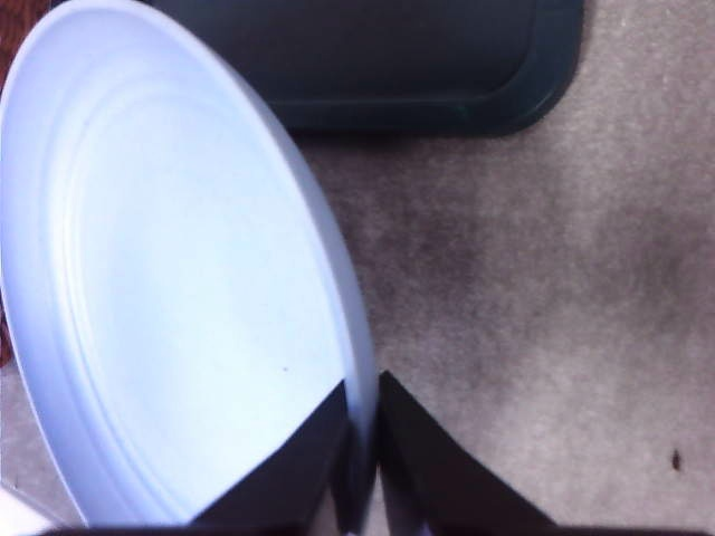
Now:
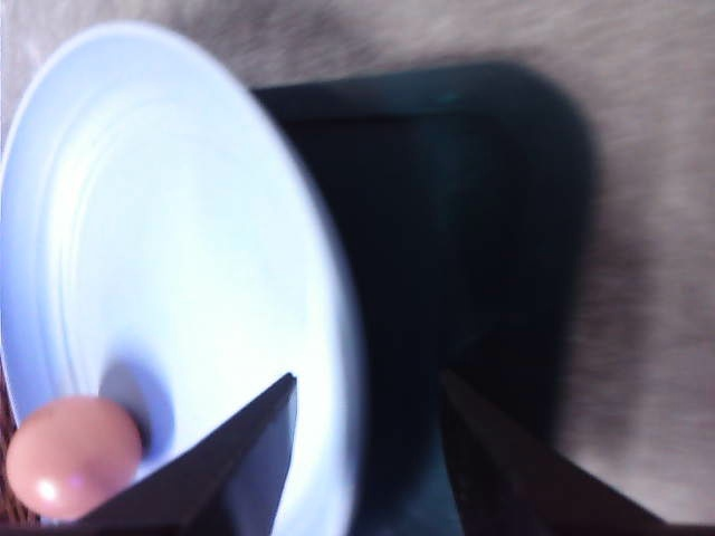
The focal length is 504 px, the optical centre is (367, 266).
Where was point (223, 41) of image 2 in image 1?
out of view
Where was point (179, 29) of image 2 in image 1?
out of view
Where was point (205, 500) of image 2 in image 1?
on the gripper
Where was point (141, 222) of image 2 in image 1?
out of view
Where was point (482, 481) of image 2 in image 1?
on the gripper
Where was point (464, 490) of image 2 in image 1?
on the gripper
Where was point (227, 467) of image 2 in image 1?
on the gripper
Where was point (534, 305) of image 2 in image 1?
out of view
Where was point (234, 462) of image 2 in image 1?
on the gripper
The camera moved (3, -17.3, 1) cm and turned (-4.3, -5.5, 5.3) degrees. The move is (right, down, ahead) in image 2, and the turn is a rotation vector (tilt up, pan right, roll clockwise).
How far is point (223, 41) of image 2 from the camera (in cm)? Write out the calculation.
In image 1: out of view, so can't triangulate
Depth ≈ 16.6 cm
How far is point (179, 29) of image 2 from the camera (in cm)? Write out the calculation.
In image 1: out of view, so can't triangulate
Depth ≈ 17.9 cm
